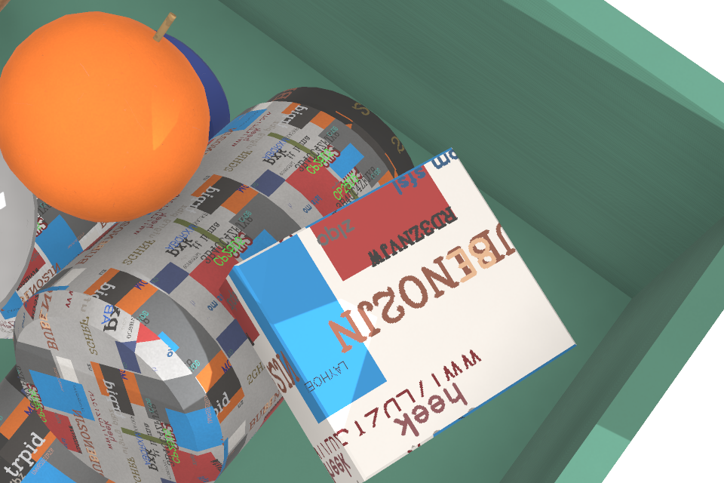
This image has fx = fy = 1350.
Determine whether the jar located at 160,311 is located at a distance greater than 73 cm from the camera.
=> no
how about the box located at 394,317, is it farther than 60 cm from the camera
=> no
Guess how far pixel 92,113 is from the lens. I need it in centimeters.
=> 41.2 cm
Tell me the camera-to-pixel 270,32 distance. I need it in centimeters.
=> 62.4 cm
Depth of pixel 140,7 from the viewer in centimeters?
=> 63.5 cm
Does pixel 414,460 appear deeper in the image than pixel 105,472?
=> yes
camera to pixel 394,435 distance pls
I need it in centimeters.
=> 40.3 cm
